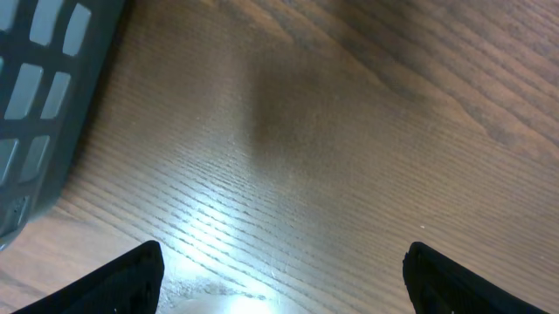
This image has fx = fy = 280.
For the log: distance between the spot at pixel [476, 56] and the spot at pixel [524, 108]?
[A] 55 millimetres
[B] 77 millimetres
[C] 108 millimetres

A

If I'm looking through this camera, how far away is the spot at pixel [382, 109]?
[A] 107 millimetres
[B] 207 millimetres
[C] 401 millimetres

B

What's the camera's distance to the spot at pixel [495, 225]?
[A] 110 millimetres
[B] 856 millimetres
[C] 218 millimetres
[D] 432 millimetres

C

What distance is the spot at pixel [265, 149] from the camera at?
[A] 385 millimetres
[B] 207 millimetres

B

